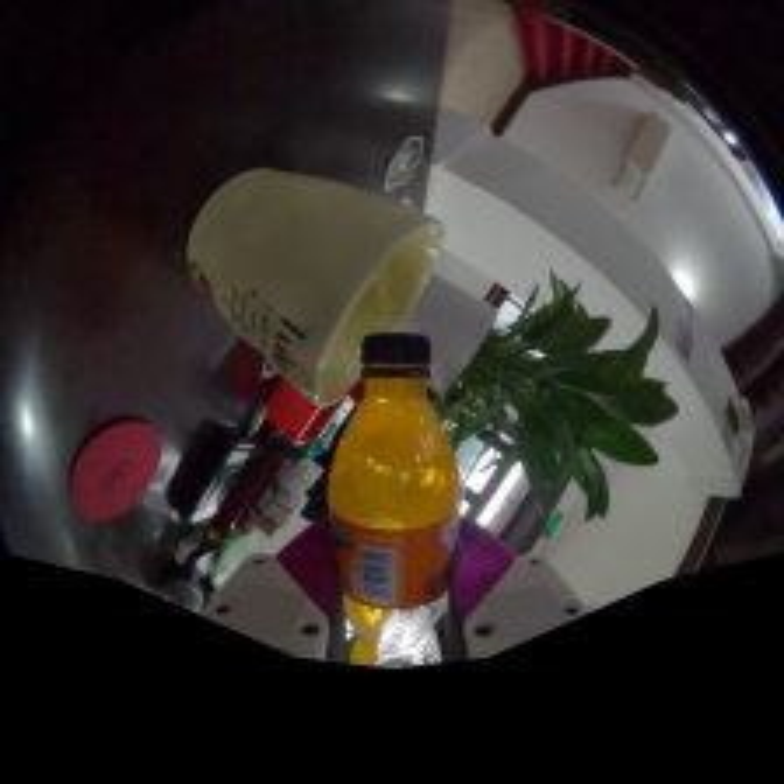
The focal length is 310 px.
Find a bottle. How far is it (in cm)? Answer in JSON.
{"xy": [397, 488], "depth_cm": 10.1}
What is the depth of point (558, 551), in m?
2.883
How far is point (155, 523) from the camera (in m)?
0.195
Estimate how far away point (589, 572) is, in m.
2.169
